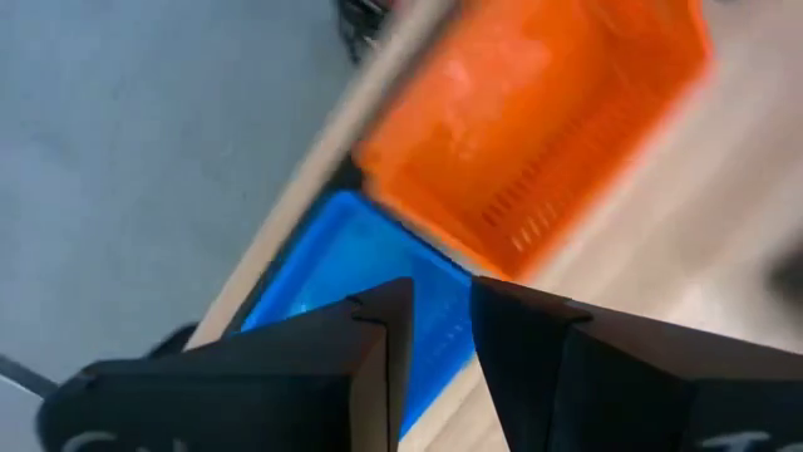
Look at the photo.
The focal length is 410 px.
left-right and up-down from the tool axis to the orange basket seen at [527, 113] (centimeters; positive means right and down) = (6.9, -3.6)
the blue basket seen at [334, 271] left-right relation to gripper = left
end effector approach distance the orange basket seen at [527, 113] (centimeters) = 17.7
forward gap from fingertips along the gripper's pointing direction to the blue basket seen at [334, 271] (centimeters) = 16.3
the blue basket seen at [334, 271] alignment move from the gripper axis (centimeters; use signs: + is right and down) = (-6.1, 7.1)
